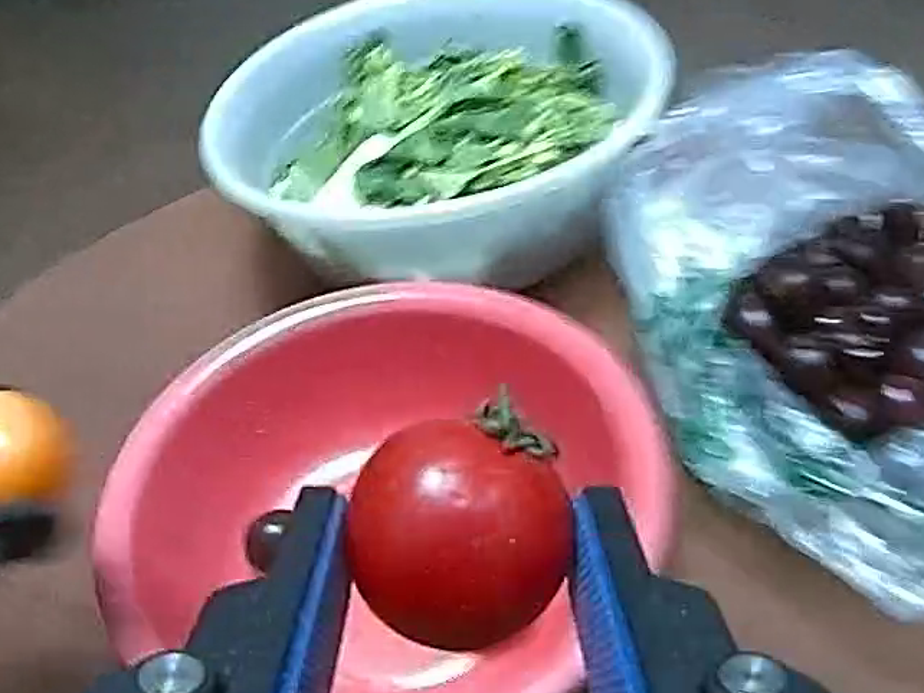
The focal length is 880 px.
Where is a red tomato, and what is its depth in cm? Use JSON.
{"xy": [455, 513], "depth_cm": 10.6}
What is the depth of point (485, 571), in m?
0.106
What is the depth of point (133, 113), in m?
1.720
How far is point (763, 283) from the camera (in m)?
0.346
